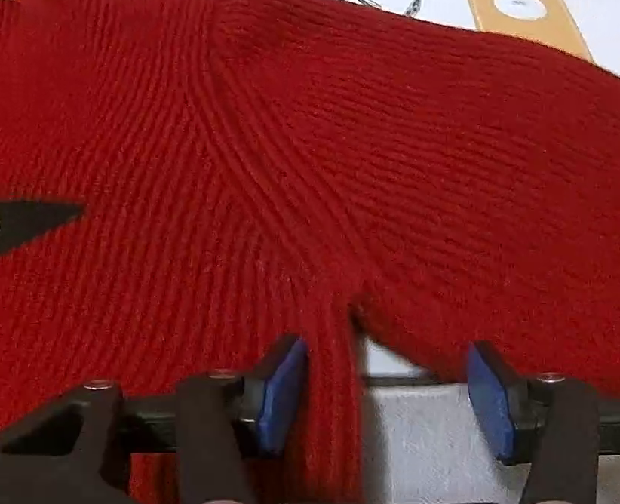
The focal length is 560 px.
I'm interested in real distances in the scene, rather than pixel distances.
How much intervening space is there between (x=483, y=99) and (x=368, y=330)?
103 millimetres

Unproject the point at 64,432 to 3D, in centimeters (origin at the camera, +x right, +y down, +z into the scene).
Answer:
(-4.0, 2.9, 8.3)

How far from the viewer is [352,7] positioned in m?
0.244

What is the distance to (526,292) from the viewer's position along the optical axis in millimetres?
163

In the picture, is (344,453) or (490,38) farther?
(490,38)

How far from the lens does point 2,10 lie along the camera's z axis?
284mm

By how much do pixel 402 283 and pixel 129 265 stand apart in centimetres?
8.9

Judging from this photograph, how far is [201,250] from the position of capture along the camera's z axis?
0.183 metres

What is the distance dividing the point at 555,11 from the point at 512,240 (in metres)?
0.167

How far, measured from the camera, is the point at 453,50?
0.736 ft

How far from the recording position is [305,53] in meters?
0.231

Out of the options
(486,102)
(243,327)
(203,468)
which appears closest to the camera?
(203,468)

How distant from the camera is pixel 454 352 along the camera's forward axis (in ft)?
0.517

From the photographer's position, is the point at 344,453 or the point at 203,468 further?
the point at 344,453

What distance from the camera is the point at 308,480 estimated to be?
12.7cm

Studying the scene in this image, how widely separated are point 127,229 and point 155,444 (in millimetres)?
111

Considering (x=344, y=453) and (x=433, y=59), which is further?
(x=433, y=59)

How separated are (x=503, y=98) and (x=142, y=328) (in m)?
0.156

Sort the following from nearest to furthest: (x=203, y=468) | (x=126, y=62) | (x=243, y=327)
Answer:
(x=203, y=468)
(x=243, y=327)
(x=126, y=62)

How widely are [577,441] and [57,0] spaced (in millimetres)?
317

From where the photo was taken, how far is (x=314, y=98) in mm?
216

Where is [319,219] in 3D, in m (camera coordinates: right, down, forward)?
(0.003, -0.010, 0.183)

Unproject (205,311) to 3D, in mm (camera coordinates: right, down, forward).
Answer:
(-32, 18, 171)
